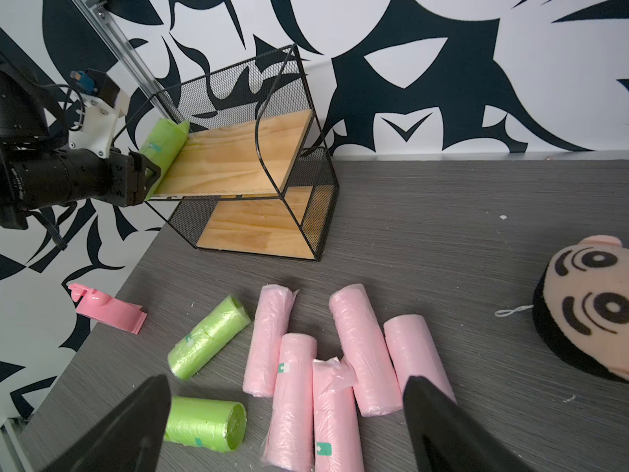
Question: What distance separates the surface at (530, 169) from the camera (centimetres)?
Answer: 42.7 centimetres, roughly.

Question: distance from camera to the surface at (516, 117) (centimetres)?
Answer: It's 43.5 centimetres away.

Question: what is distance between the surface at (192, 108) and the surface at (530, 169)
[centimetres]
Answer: I'd say 71.8 centimetres.

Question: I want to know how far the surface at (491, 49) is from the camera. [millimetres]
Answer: Looks like 382 millimetres.

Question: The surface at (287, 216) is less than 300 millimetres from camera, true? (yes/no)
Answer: No.

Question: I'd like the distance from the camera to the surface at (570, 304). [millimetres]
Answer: 253 millimetres, roughly.

